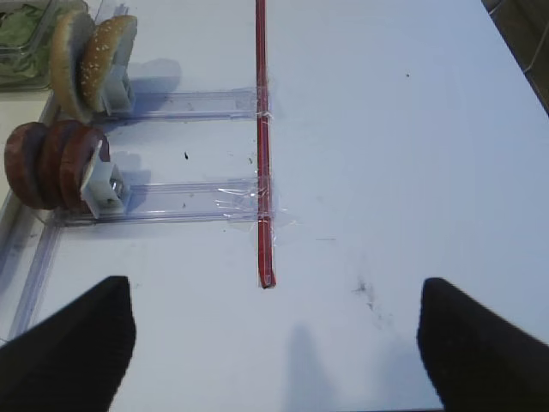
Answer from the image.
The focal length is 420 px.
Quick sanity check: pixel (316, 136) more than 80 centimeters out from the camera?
nope

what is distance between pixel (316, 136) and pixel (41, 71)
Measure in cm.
approximately 24.7 centimeters

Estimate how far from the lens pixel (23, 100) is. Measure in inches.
approximately 14.6 inches

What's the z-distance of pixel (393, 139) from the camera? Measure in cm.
approximately 37.1 centimeters

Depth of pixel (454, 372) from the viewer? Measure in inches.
approximately 3.9 inches

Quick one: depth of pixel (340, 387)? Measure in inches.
approximately 9.9 inches

